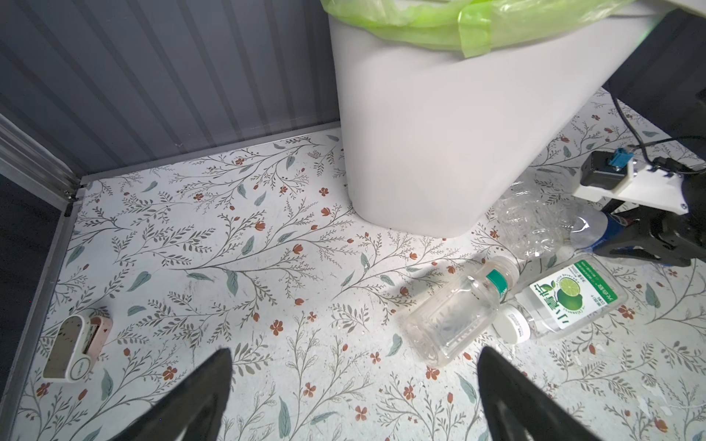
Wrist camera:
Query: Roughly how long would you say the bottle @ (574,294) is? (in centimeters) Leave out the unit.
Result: 16.0
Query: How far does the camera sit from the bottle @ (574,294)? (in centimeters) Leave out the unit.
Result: 30.1
